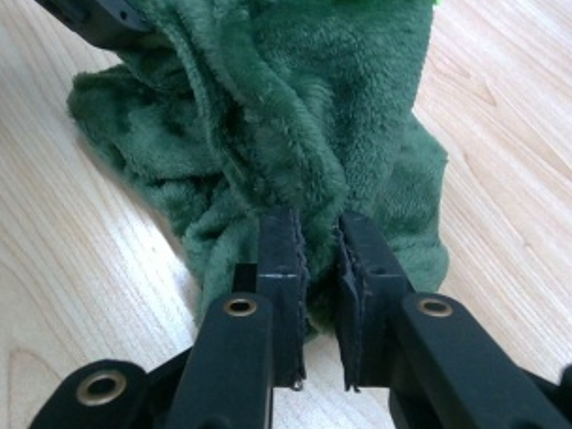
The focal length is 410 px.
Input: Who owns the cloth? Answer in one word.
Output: Unknown
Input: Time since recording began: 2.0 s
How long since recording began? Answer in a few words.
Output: 2.0 seconds
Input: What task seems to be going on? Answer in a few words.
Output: Gripping a green cloth
Input: I'm wondering how far the point at <486, 157> is from the cloth at <294, 104>. Reply in plain English.
Output: The 3D distance between the cloth at <294, 104> and the point at <486, 157> comes to 6.7 in.
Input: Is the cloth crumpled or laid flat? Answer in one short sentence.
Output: The cloth is crumpled.
Input: Along the viewing direction, how far away is the cloth at <294, 104>? Reply in plain English.
Output: From where the picture was taken, the cloth at <294, 104> is about 4.1 in away.
